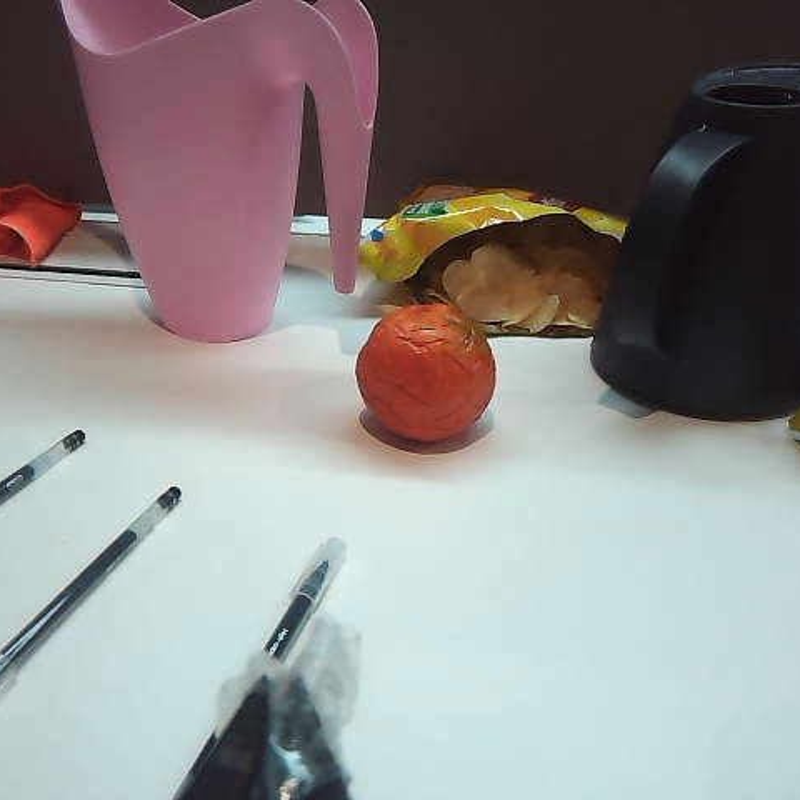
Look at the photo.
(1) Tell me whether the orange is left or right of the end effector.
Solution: Right.
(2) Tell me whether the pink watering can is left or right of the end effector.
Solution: Left.
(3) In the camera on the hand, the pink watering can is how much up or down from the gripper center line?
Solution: 0.003 m up.
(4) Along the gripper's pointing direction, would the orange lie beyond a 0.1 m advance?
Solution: Yep.
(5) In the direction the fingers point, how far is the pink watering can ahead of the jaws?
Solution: 0.376 m.
